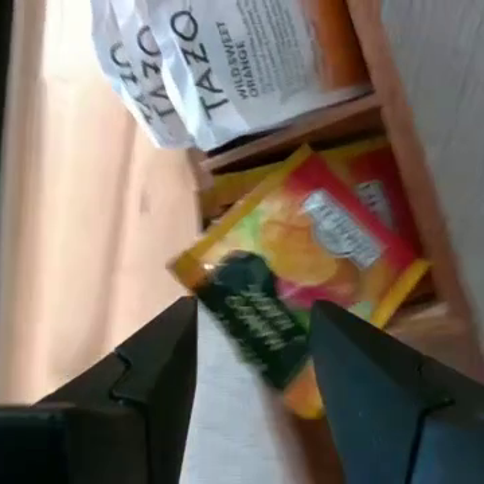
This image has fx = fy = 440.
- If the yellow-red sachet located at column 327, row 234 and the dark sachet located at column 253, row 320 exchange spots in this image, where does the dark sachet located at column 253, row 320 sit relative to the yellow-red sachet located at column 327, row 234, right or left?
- Right
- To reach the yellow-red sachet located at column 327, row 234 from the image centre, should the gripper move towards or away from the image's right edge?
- Towards
